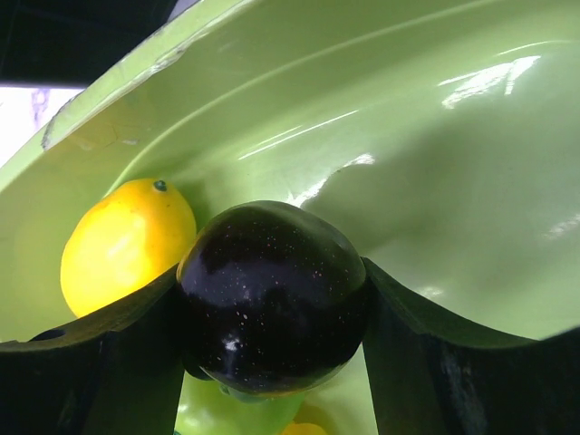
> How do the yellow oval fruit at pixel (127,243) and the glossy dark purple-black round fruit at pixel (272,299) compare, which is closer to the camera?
glossy dark purple-black round fruit
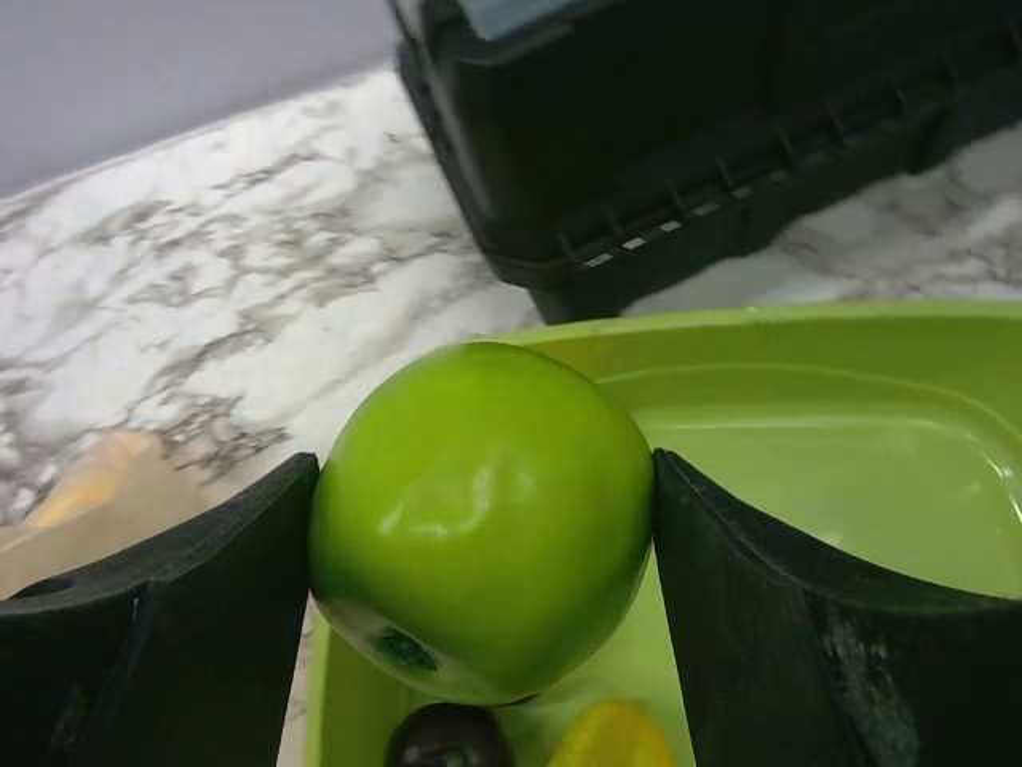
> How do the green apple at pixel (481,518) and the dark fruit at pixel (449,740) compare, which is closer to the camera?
green apple
